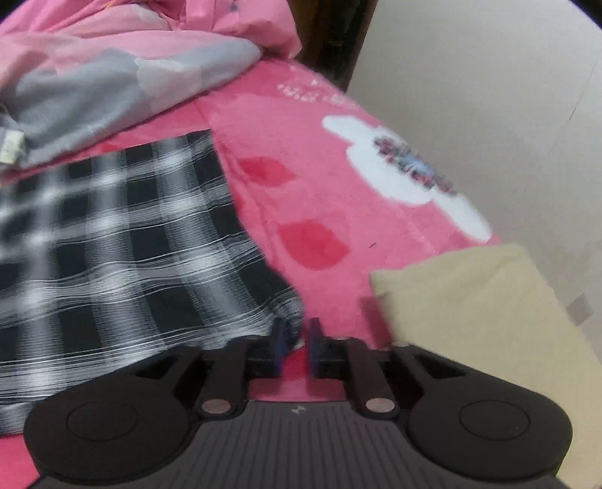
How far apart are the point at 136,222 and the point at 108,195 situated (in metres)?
0.044

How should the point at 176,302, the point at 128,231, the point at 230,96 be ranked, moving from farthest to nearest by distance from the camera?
the point at 230,96, the point at 128,231, the point at 176,302

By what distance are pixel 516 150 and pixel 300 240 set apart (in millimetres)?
984

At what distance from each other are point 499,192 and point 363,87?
0.977m

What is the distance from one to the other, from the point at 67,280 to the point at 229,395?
0.486ft

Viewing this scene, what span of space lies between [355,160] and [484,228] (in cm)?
17.3

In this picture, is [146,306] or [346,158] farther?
[346,158]

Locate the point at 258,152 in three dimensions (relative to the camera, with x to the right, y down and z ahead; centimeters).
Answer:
(-4.0, -10.3, 25.8)

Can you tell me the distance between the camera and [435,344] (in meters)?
0.116

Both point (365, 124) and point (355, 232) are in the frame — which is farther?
point (365, 124)

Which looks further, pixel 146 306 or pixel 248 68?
pixel 248 68

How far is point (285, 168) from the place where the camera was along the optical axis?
249mm

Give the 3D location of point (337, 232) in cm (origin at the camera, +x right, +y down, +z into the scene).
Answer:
(2.8, -1.9, 20.9)

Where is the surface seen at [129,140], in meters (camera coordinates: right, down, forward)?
(-0.172, -0.119, 0.230)

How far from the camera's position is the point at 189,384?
0.065 meters

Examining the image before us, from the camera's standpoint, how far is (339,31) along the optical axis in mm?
1786

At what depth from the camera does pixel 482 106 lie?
78.0 centimetres

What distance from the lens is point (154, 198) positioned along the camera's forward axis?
19.0 cm

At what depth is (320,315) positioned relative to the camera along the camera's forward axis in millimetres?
161

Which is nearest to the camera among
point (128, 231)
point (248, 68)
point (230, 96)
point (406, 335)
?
point (406, 335)

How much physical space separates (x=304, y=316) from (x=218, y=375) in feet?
0.302

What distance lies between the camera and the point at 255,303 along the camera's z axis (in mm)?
154

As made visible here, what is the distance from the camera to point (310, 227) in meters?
0.206
